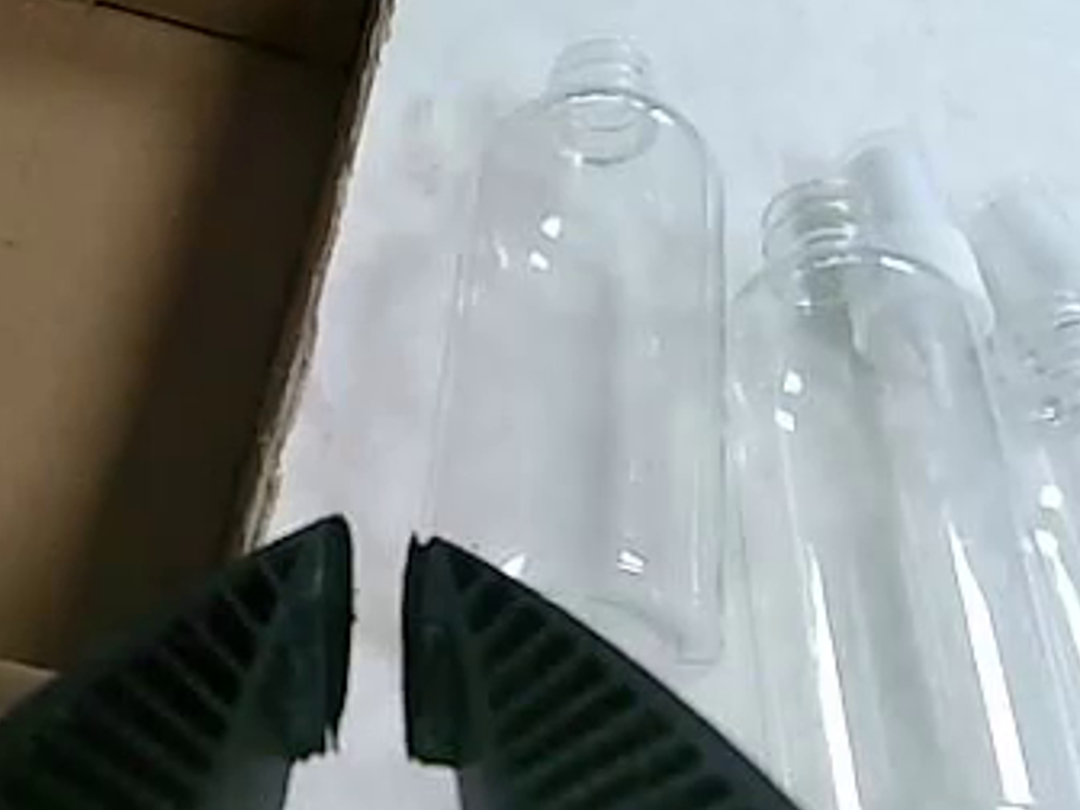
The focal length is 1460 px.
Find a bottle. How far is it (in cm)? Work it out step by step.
Position in the image: (580, 451)
Endpoints: (448, 353), (721, 353)
Size in the image = 721 - 448 = 273 px
True size ≈ 4.7 cm
Distance from the camera = focal length * true size / size in the image = 1460 * 4.7 / 273 = 25.1 cm
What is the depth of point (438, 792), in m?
0.197
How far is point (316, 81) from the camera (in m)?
0.262
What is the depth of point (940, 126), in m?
0.291
